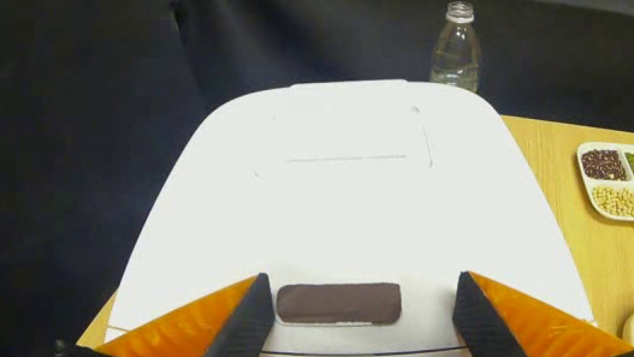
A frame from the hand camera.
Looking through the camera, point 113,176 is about 685 millimeters away.
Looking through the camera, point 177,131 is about 761 millimeters away.
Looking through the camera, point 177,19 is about 646 millimeters away.
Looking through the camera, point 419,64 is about 588 millimeters away.
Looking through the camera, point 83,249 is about 679 millimeters away.
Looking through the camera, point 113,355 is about 96 millimeters away.
